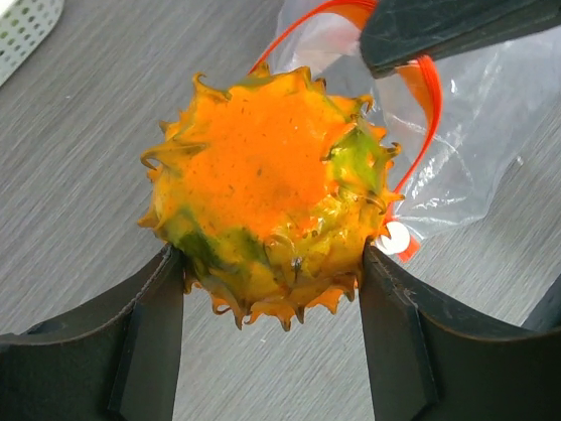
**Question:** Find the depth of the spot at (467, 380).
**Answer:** 0.062 m

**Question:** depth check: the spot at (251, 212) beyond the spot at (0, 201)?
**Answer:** no

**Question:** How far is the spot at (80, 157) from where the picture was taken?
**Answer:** 0.334 m

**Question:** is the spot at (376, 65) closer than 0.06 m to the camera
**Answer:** no

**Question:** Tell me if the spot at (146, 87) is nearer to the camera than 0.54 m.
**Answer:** yes

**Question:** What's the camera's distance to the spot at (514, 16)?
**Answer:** 0.111 m

